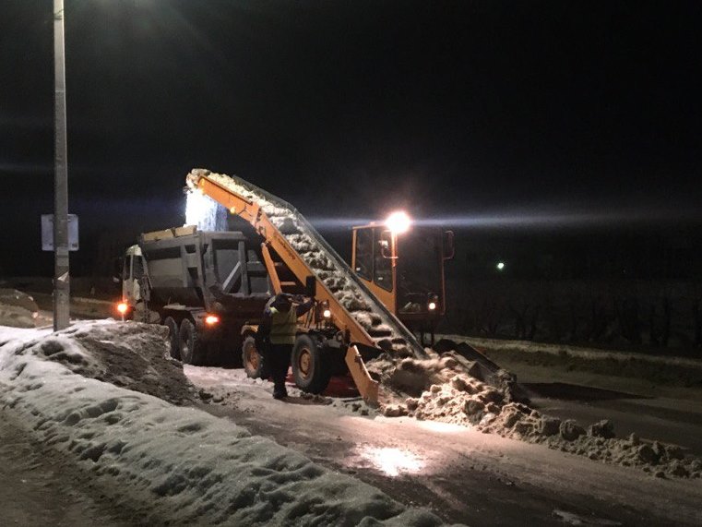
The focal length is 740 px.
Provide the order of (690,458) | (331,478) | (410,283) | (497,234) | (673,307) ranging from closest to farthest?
(331,478) → (690,458) → (410,283) → (673,307) → (497,234)

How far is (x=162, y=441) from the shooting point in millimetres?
6855

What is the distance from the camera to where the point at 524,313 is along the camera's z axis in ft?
82.4

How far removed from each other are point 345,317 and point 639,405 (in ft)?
16.7

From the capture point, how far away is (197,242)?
596 inches

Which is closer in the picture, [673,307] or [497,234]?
[673,307]

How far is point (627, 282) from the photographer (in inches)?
928

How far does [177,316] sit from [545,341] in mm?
11561

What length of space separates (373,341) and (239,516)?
6.05m

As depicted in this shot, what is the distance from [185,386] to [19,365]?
2.67 metres

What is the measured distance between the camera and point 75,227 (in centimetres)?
1453

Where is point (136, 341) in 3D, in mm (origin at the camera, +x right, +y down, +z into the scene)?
(-3667, 1344, 12648)

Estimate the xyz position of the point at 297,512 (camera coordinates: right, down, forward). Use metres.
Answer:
(-0.37, 1.72, 5.09)

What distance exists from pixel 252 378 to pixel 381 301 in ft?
9.85

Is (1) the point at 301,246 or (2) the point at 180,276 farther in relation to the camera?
(2) the point at 180,276

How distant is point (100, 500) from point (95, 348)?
6269 millimetres

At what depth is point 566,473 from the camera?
7230 mm

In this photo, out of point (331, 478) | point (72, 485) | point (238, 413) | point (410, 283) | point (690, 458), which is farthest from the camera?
point (410, 283)

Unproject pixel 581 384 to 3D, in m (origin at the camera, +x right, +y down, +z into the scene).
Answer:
(4.77, 2.50, 15.27)

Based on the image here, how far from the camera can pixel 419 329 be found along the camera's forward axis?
13.2 meters

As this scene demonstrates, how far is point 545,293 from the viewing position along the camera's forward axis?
25156 millimetres

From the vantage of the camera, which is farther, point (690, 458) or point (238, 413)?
point (238, 413)

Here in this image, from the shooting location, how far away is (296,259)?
42.7 feet
